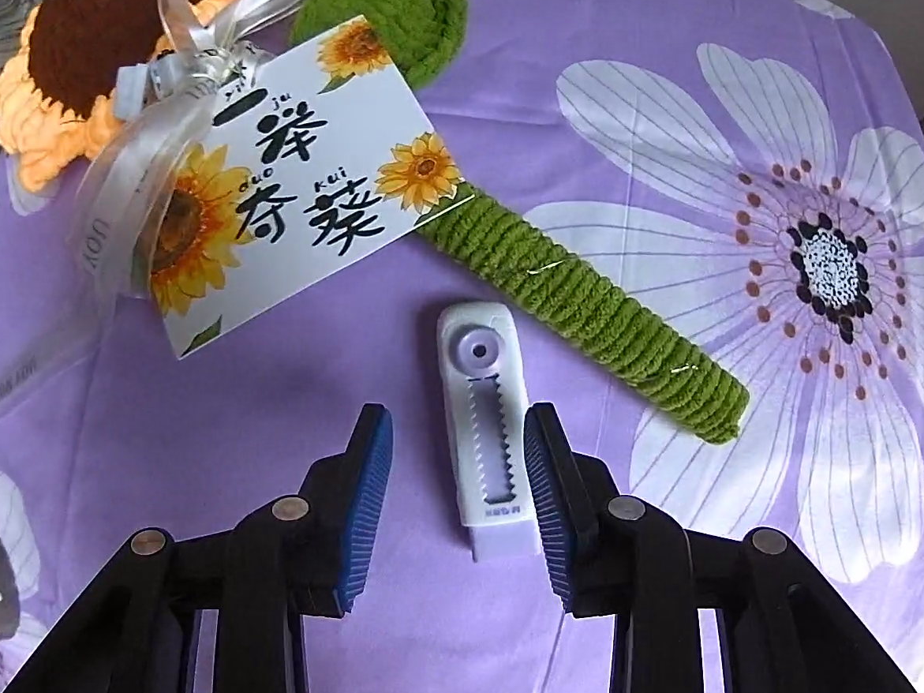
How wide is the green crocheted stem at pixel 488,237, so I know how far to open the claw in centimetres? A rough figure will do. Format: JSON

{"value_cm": 2}

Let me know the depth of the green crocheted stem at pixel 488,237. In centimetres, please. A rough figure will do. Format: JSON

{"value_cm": 14}

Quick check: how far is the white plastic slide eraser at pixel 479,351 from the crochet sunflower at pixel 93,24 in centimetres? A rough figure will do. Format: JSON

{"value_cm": 21}

